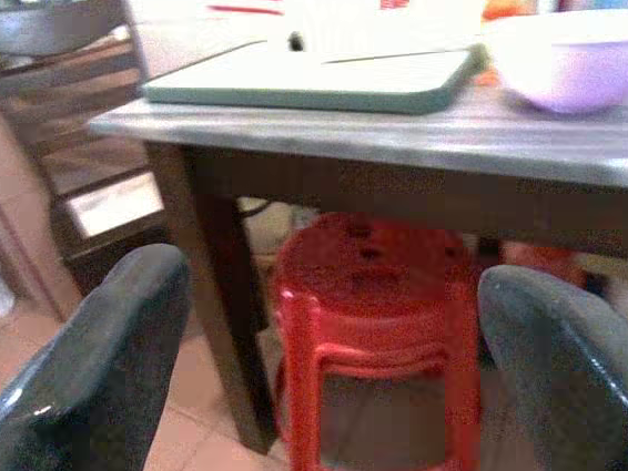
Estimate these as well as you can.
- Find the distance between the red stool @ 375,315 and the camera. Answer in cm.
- About 59.6 centimeters.
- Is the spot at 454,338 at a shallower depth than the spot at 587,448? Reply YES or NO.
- NO.
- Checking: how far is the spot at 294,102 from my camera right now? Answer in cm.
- About 47.2 centimeters.
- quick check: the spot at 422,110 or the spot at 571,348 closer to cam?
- The spot at 571,348.
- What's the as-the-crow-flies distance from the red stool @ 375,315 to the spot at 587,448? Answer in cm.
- About 53.6 centimeters.
